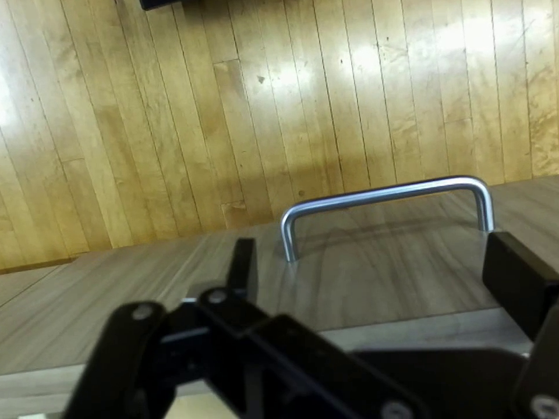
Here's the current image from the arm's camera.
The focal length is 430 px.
Tell me if the surface at (452,46) is nearer to the camera than 200 centimeters.
Answer:
Yep.
In the actual world, the surface at (469,129) is how far from the surface at (152,224) in centimetres? Leave out the unit.
Answer:
74.1
The surface at (239,255) closer than 8.4 centimeters to the lens?
Answer:
Nope.
Is the distance from the camera to the surface at (152,224) greater than the distance to the surface at (469,129)?
Answer:
Yep.
How far into the scene is the surface at (142,186), counting from the camera in centimetres? Leave out the unit.
Answer:
100.4
How much is the distance from the surface at (142,186) to the surface at (209,96) in centimetres? Leave out the unit.
Answer:
26.6
